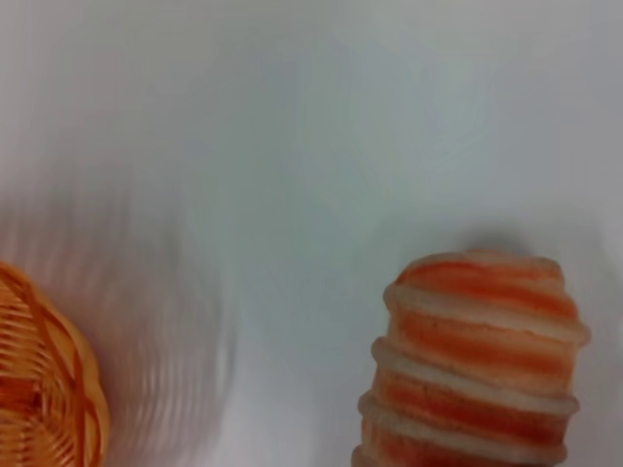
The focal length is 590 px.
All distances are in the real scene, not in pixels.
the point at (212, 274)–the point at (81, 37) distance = 136 mm.
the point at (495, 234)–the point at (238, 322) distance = 107 mm.
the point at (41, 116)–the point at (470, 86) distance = 204 mm.
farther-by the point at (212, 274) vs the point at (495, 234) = 40 mm.
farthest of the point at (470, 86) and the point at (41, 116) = The point at (41, 116).
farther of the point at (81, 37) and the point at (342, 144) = The point at (81, 37).
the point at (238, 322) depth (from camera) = 243 mm.
